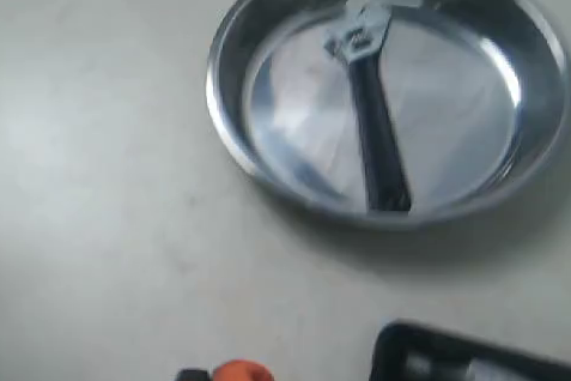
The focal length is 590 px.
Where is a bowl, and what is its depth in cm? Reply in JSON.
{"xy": [456, 98], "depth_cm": 40.4}
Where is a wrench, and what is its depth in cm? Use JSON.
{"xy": [375, 104], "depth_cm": 40.4}
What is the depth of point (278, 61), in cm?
43.6
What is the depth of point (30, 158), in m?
0.43
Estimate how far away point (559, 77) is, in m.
0.36
